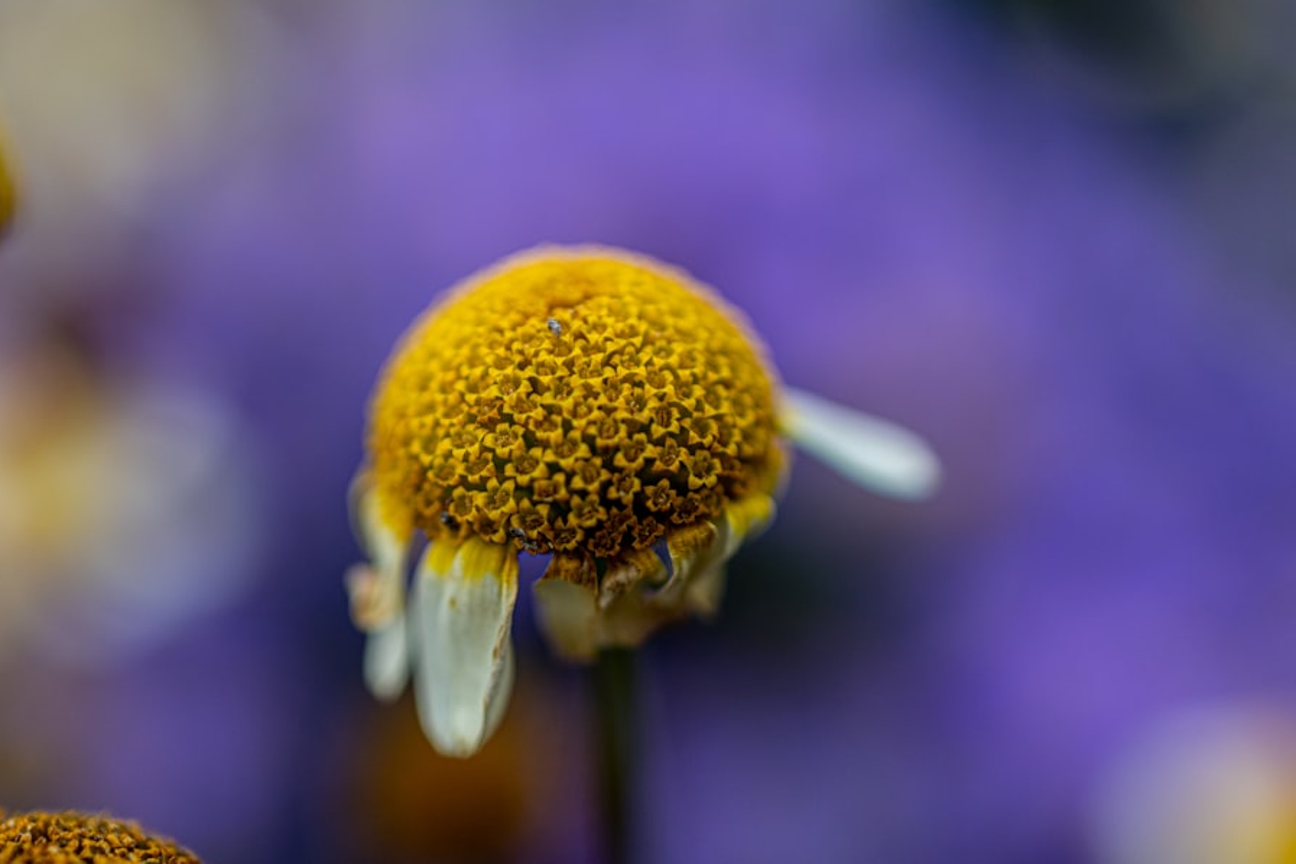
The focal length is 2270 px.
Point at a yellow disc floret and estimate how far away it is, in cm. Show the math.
Pixel: (574, 408)
Edge pixels: (369, 428), (773, 387)
Span in pixels = sqrt((773 - 369)^2 + (428 - 387)^2) = 406 px
Real span ≈ 1.1 cm
Distance = focal length * real span / span in pixels = 2270 * 1.1 / 406 = 6.2 cm
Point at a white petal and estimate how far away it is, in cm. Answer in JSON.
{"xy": [463, 640], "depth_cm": 6.3}
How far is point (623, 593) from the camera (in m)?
0.06
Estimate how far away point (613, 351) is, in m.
0.06
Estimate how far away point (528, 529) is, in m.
0.06
